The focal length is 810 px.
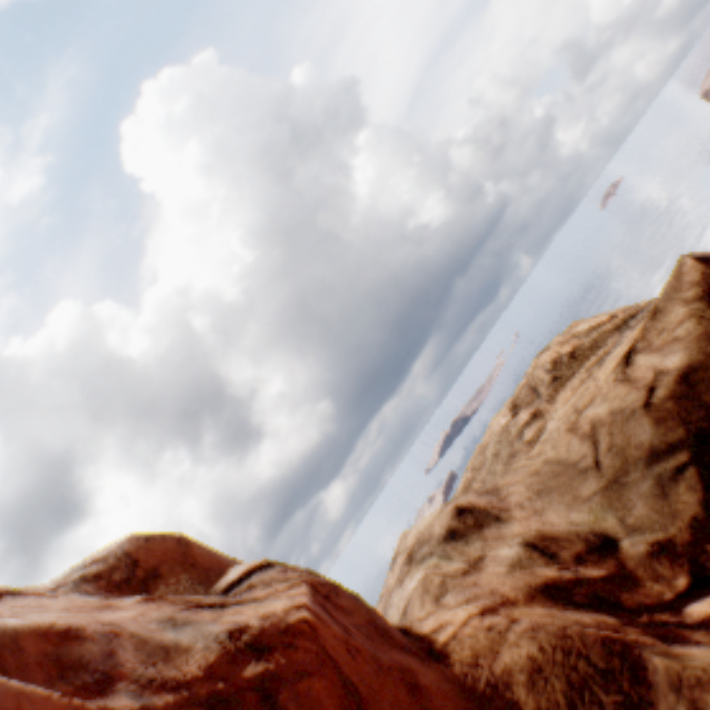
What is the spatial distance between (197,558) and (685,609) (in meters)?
5.69

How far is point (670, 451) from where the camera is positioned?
389 inches

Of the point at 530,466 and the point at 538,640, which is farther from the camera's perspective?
the point at 530,466

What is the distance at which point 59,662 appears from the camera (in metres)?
6.01

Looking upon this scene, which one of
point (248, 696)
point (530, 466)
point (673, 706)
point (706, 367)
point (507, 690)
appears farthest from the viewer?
point (530, 466)

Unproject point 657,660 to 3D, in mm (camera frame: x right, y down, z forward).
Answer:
(2182, 2104, 6319)

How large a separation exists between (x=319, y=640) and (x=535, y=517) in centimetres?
552

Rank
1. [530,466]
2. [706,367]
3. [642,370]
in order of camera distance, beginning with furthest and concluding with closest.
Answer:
[530,466], [642,370], [706,367]

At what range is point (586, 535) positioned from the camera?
10.1 metres

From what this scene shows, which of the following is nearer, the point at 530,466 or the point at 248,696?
the point at 248,696

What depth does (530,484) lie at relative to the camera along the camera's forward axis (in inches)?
472

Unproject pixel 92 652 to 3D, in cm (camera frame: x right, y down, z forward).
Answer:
(-185, 202, 621)

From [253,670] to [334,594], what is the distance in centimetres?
282

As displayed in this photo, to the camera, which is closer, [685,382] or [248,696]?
[248,696]

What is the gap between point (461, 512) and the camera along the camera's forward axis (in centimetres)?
1226

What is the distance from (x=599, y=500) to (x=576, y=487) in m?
0.64

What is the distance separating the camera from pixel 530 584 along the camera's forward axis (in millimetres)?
9132

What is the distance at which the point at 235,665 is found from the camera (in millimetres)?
6054

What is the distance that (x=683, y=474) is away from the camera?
9525 millimetres

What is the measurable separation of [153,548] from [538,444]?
20.0 feet

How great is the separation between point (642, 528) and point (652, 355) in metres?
2.39

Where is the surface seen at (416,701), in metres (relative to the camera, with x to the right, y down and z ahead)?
(0.47, 2.51, 6.69)

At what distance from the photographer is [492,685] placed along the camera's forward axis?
23.1ft
